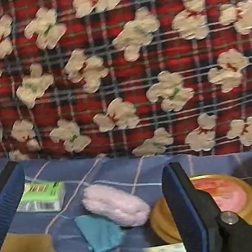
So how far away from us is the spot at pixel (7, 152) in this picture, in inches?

20.7

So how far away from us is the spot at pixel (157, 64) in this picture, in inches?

16.2

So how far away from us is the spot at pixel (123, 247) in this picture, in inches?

10.1

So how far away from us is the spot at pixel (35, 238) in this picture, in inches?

8.7

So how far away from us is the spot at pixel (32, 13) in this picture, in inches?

15.5

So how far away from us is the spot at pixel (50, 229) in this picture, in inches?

11.3

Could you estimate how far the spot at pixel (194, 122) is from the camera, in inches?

17.6

